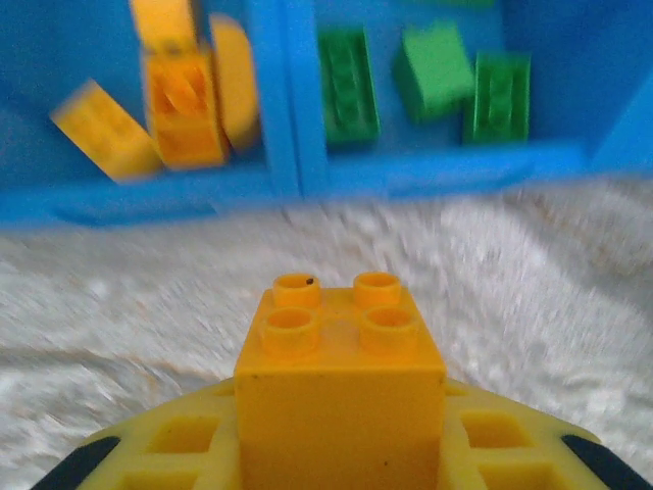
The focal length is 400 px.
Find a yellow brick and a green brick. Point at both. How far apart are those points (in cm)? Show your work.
Yellow brick: pixel (341, 370), depth ≈ 5.9 cm
Green brick: pixel (497, 114), depth ≈ 22.6 cm
Gap across the image ≈ 13.1 cm
Depth gap = 22.6 - 5.9 = 16.7 cm
Straight-line distance = √(gap across the image² + depth gap²) = √(13.1² + 16.7²) = 21.2 cm
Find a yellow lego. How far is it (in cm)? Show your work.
Location: (89, 117)
Edges: (89, 158), (130, 117)
Size in pixels = √((130 - 89)² + (158 - 117)²) = 58 px
Actual size ≈ 3.1 cm
Depth = focal length · actual size / size in pixels = 400 · 3.1 / 58 = 21.4 cm
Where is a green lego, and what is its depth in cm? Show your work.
Location: (348, 87)
Edges: (342, 29), (354, 142)
Size in pixels = √((354 - 342)² + (142 - 29)²) = 114 px
Actual size ≈ 6.5 cm
Depth = focal length · actual size / size in pixels = 400 · 6.5 / 114 = 22.8 cm
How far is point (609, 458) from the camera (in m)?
0.056
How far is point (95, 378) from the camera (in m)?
0.226
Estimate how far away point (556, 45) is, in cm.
20.8
